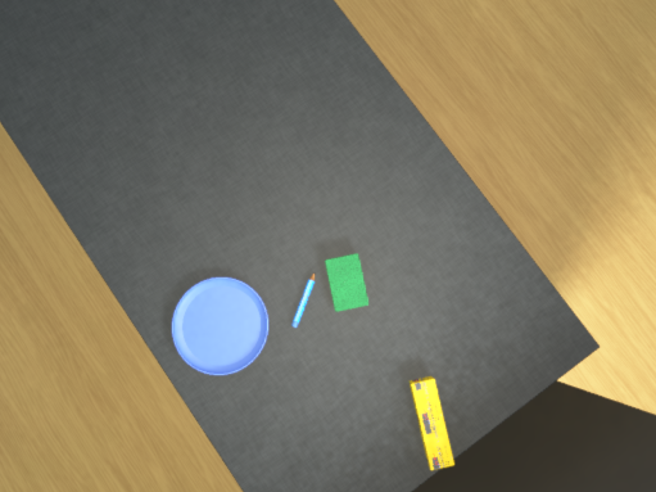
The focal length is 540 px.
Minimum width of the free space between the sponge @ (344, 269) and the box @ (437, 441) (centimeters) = 15.1cm
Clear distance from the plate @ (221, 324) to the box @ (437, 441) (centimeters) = 26.1cm
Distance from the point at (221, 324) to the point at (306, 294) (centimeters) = 16.0cm
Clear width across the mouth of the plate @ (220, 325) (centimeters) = 16.5cm
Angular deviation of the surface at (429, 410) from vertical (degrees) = 90°
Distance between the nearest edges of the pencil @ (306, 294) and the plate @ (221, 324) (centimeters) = 4.0cm
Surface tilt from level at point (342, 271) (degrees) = 0°
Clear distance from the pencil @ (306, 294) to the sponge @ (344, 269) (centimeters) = 2.1cm
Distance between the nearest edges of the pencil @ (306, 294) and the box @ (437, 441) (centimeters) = 21.9cm
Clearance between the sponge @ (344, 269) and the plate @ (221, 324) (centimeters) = 11.8cm
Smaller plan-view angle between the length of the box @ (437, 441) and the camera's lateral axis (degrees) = 78°
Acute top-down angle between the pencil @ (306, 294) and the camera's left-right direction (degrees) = 69°
